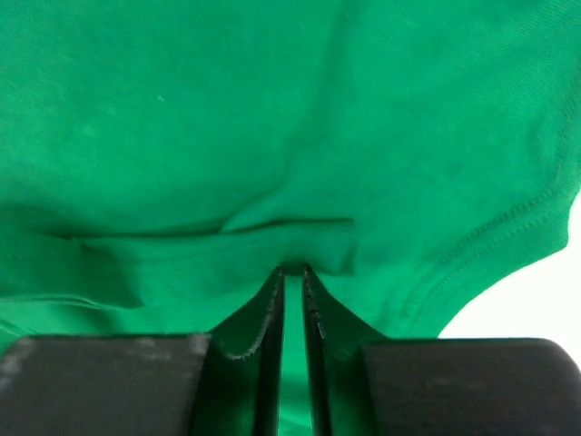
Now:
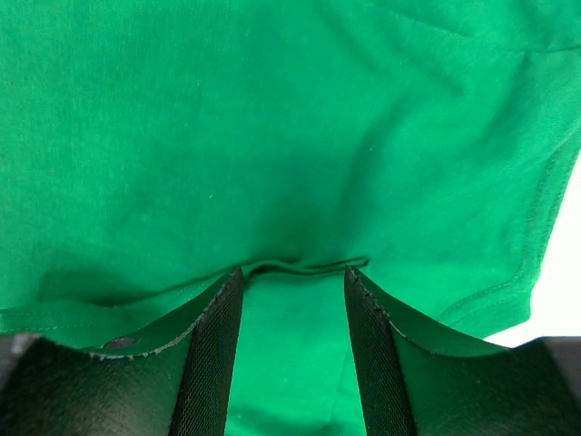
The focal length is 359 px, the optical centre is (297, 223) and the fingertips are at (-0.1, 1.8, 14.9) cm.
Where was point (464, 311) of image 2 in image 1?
[482, 241]
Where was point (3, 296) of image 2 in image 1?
out of view
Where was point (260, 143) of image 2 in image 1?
[210, 23]
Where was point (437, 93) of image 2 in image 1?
out of view
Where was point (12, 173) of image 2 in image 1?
out of view
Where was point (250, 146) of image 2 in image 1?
[199, 28]
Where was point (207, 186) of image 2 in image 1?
[154, 85]
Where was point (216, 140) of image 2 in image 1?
[157, 21]
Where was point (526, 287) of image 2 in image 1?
[562, 204]
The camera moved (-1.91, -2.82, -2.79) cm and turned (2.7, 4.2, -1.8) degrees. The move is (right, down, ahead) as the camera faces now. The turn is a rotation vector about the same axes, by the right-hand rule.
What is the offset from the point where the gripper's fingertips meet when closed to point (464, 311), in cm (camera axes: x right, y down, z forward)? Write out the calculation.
Match in image 1: (482, 241)
Lens distortion: small
With the camera's turn undone = (482, 241) rotated by (-2.7, -4.2, 1.8) degrees = (450, 262)
Shift in y = 262 - 311 = -49 px
Pixels from centre = 262 - 223 = 39 px
Depth = (focal length × move down - pixels from centre × move ahead) / shift = (359 × (-2.82) - 39 × (-2.79)) / (-49) = (-1012.38 - (-108.81)) / (-49) = -903.57 / (-49) = 18.4 cm
Right of the camera = (x - centre x) × depth / focal length = (464 - 297) × 18.4 / 359 = 8.6 cm
Down from the camera = (y - centre y) × depth / focal length = (311 - 223) × 18.4 / 359 = 4.5 cm
Offset = (right, down, depth) - fingertips = (8.6, 4.5, 18.4) - (-0.1, 1.8, 14.9) = (8.7, 2.7, 3.5) cm
Is that point where the fingertips would close? no
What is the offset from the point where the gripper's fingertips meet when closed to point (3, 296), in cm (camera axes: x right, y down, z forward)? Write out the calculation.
Match in image 1: out of view, so can't triangulate
Depth ≈ 16.7 cm
Right of the camera ≈ -14.0 cm
Down from the camera ≈ 3.4 cm
Offset = (right, down, depth) - fingertips = (-14.0, 3.4, 16.7) - (-0.1, 1.8, 14.9) = (-13.9, 1.6, 1.8) cm
Is that point where the fingertips would close? no
